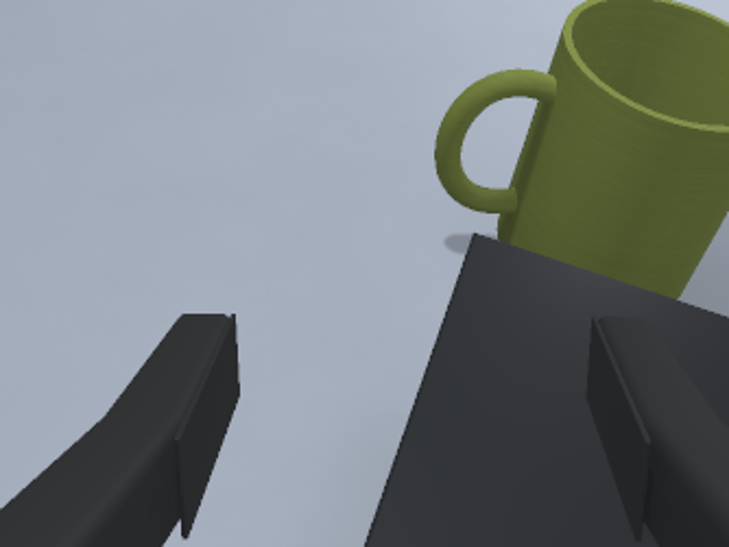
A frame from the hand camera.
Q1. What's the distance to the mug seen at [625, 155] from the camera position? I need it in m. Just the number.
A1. 0.303

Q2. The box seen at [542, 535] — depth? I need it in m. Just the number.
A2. 0.195

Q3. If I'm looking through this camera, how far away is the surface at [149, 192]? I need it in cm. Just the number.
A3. 37.1

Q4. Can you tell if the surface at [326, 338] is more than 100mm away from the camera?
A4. Yes.

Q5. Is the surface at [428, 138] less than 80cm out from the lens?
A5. Yes.

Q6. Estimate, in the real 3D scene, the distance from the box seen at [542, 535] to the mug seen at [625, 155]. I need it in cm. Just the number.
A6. 15.1

